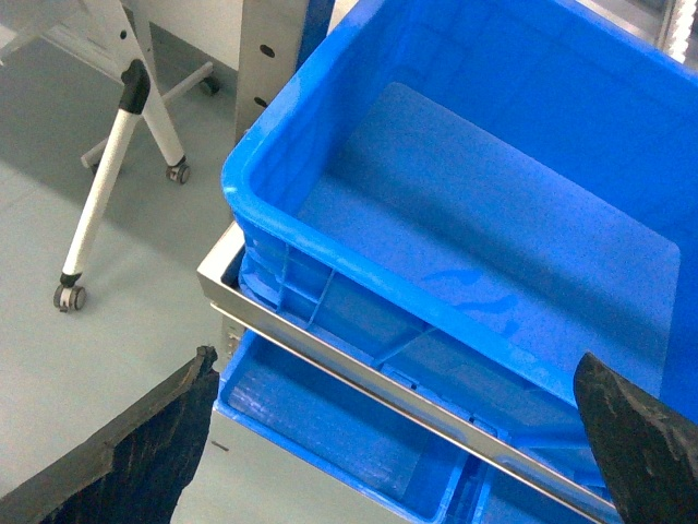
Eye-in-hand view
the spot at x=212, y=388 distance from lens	0.097 metres
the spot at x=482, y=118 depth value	0.482 metres
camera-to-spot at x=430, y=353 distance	0.282 metres
